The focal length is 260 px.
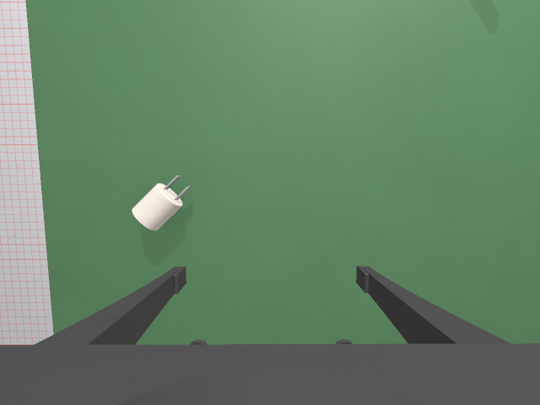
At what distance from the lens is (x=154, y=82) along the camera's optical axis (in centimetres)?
23.1

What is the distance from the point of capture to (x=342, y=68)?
9.05 inches

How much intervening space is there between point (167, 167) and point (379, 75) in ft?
0.673

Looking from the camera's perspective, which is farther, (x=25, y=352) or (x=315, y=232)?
(x=315, y=232)

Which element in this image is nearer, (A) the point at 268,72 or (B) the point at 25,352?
(B) the point at 25,352

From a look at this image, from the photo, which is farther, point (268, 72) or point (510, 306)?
point (510, 306)

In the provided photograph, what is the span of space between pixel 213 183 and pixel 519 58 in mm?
290

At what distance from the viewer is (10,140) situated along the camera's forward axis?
883mm

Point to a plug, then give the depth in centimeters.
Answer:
(158, 206), 21.6 centimeters

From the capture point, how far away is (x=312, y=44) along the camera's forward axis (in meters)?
0.228

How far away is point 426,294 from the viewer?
0.818ft

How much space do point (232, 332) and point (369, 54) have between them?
283mm

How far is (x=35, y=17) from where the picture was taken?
22.6 cm

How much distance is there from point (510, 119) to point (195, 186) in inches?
11.35

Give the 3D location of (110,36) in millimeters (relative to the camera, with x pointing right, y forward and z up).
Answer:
(-138, 227, 144)

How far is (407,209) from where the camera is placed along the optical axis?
242 mm

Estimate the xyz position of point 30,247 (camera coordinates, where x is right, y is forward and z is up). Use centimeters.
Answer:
(-83.7, 91.8, -15.8)

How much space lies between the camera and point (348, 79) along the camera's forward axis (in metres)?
0.231
